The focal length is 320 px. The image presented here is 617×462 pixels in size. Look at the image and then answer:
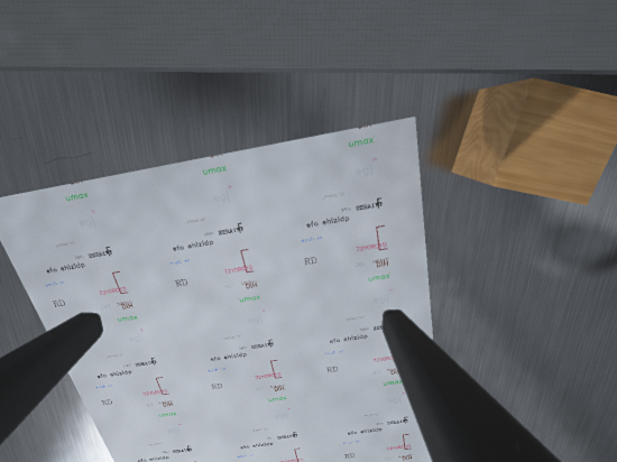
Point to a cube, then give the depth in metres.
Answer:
(542, 138), 0.110 metres

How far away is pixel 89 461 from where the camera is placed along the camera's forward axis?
210 millimetres

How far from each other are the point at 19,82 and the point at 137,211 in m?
0.07

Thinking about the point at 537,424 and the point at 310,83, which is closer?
the point at 310,83

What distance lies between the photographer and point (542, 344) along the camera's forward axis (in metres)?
0.18

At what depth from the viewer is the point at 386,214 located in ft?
0.51

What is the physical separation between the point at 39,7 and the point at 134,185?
94.5cm

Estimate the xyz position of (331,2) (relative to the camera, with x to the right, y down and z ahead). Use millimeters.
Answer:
(52, -524, 739)

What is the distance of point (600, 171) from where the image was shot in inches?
4.48

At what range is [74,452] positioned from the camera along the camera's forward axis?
20.8 centimetres

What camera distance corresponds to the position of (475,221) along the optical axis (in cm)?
15.7

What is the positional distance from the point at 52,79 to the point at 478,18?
897mm

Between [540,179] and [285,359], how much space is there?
149mm

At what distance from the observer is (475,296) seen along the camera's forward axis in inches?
6.69

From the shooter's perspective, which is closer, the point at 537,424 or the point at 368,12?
the point at 537,424

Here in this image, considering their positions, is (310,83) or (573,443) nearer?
(310,83)

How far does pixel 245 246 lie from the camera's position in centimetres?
16.2

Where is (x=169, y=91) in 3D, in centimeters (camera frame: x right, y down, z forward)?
(-6.1, -6.1, 14.0)
